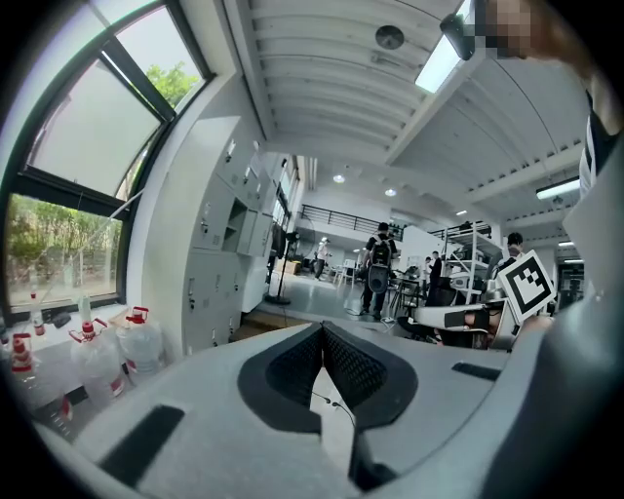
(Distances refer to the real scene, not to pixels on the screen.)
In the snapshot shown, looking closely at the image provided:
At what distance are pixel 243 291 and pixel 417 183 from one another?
307.5 cm

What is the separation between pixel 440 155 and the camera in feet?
5.720

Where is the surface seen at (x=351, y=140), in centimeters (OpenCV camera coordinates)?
(55.7, -174.2, 200.8)

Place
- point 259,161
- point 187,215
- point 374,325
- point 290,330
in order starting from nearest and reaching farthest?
point 290,330 < point 187,215 < point 259,161 < point 374,325

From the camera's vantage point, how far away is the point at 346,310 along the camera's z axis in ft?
7.729

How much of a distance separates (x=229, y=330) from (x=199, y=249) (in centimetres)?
96.8

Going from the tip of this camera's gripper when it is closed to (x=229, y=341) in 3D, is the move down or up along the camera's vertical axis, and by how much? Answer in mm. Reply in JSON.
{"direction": "down", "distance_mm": 880}

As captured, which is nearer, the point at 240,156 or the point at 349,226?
the point at 240,156

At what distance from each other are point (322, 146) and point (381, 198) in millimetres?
3282

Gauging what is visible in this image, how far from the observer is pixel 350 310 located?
7.836 ft

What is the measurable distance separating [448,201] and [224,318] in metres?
3.859

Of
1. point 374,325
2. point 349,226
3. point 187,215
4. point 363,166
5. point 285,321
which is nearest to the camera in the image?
point 187,215

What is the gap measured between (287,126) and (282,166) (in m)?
1.314

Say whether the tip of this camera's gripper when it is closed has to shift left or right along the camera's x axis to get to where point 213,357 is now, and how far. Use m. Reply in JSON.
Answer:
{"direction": "left", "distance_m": 0.061}

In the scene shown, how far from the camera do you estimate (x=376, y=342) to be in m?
0.073

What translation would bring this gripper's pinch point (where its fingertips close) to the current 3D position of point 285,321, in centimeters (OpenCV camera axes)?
(-40.3, 85.2, 162.2)

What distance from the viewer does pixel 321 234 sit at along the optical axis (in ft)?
15.031

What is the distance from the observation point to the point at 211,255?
0.866 metres

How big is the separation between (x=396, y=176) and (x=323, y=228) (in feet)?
9.112

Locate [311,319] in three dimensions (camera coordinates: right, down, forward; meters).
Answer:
(-0.069, 0.963, 1.920)

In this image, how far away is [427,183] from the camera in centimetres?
212.8

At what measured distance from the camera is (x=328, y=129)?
6.119ft

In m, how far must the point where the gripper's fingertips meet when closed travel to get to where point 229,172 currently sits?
1.115

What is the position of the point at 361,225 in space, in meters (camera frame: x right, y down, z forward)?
(1.433, -0.772, 4.582)

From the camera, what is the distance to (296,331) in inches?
3.62

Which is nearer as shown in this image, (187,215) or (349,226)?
(187,215)

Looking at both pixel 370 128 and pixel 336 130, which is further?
pixel 336 130
